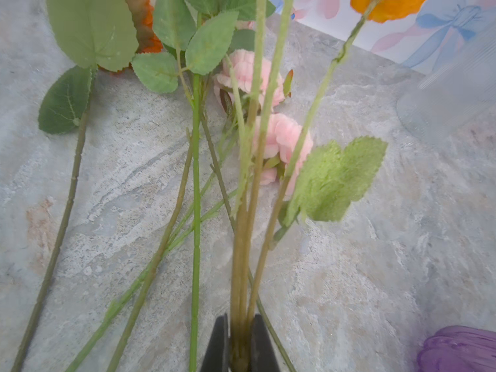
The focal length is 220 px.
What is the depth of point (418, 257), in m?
0.252
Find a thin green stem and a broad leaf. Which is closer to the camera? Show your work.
Thin green stem: pixel (33, 320), depth ~ 15.0 cm
Broad leaf: pixel (93, 25), depth ~ 18.8 cm
Compare the depths: 15.0 < 18.8
Answer: thin green stem
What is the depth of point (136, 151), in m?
0.216
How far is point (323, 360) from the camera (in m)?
0.189
